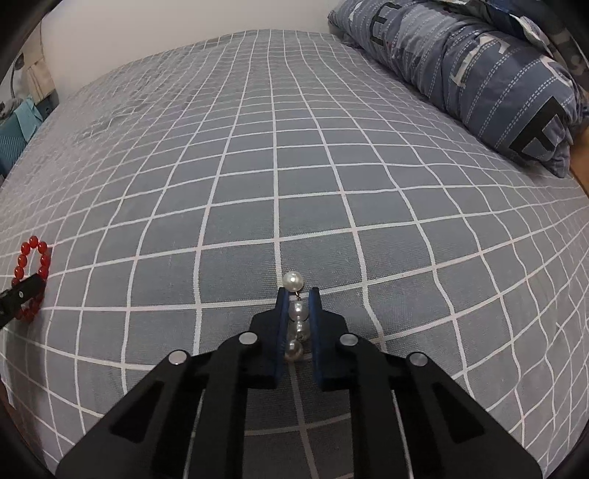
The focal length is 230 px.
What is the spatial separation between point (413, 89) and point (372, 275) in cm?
53.0

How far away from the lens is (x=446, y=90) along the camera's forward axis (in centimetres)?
30.1

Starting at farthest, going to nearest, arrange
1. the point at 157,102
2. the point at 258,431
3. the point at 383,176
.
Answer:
the point at 157,102 → the point at 383,176 → the point at 258,431

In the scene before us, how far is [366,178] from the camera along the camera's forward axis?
178 mm

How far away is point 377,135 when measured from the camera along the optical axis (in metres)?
0.23

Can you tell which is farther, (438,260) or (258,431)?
(438,260)

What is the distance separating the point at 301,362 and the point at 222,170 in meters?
0.16

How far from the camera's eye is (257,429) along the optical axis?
7.9 centimetres

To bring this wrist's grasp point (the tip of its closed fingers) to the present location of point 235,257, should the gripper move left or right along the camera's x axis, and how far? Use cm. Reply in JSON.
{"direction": "left", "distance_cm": 4.0}

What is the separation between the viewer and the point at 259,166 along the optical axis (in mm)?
185

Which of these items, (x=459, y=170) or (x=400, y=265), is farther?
(x=459, y=170)

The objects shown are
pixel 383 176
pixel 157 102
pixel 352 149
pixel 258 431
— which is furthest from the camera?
pixel 157 102

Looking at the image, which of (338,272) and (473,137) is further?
(473,137)

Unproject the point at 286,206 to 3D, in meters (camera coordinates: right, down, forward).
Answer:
(-0.010, -0.024, 0.156)

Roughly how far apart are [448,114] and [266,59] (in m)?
0.48

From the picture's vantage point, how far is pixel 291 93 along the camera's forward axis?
0.32 m

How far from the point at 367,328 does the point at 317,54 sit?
700mm

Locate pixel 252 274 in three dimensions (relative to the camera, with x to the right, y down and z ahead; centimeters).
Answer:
(-2.7, 1.9, 12.5)

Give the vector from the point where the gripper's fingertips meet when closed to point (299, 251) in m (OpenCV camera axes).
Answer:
(-0.002, -0.030, 0.005)

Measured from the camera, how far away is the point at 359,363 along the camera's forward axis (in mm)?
61

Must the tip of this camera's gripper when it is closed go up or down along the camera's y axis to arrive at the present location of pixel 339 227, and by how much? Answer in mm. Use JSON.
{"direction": "up", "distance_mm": 45}

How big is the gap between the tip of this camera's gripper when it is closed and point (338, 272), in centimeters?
2.7

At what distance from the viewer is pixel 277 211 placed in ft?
0.50

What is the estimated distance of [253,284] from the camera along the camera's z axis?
121 mm

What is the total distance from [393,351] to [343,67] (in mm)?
617

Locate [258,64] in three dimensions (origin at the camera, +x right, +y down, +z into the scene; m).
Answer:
(-0.108, -0.451, 0.448)

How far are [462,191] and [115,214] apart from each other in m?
0.32
